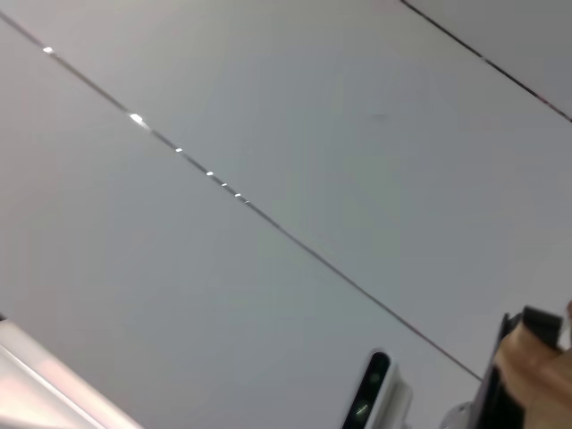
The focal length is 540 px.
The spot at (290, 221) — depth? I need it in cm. Looks like 86.9 cm.
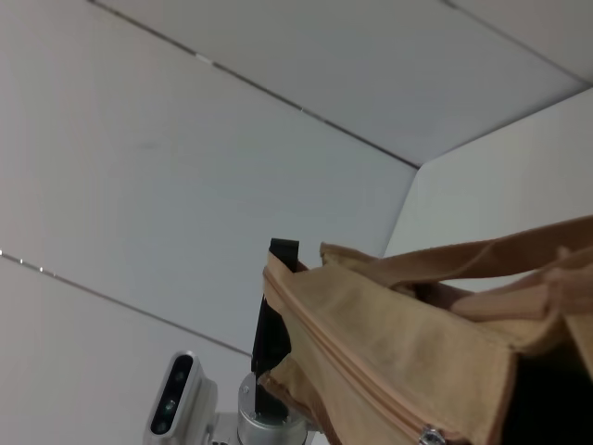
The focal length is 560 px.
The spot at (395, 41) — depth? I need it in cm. Looks like 69.5 cm.
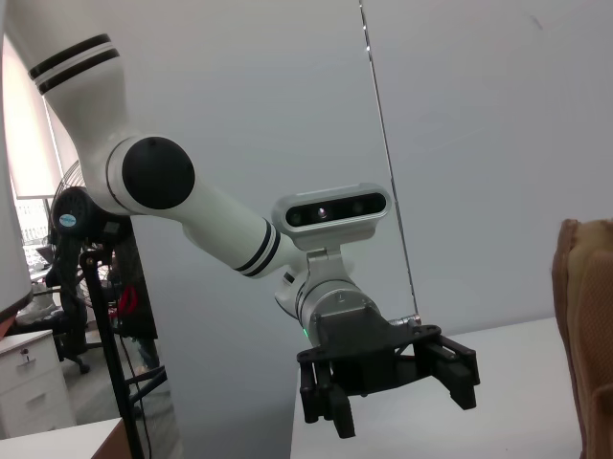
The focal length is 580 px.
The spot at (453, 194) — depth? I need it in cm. Looks like 85.1 cm.
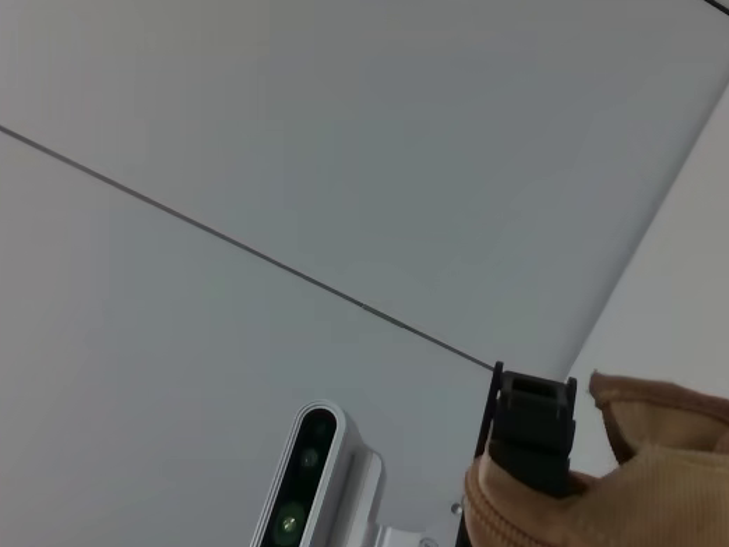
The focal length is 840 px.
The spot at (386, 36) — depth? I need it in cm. Looks like 77.4 cm.
